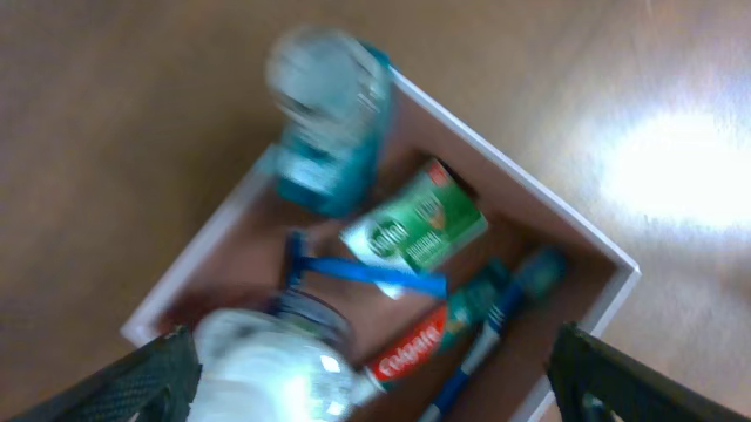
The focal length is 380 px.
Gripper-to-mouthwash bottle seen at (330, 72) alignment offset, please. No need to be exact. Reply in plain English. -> Move 1 in left and 2 in up to align with the mouthwash bottle seen at (330, 72).
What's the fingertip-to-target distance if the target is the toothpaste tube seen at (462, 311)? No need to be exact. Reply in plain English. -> 8 in, roughly.
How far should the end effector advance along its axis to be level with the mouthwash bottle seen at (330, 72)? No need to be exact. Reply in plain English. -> Still 2 in.
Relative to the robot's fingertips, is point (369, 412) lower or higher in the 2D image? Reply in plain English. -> Point (369, 412) is lower in the 2D image.
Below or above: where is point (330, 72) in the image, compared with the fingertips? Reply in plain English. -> Point (330, 72) appears above the fingertips in the image.
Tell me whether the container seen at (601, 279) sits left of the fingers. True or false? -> False
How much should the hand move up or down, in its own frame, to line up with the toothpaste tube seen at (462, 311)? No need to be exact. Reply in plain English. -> The TCP, moving up or down in the tool frame to center on the toothpaste tube seen at (462, 311), needs to go 4 in down.
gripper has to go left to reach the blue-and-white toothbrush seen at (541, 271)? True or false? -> False
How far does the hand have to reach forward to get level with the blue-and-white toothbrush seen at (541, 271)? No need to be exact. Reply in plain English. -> Around 6 in forward.
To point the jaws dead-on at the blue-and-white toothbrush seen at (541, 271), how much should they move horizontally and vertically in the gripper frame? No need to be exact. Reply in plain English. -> To line the gripper up with the blue-and-white toothbrush seen at (541, 271) in its own frame, it should move 5 in right and 3 in down.
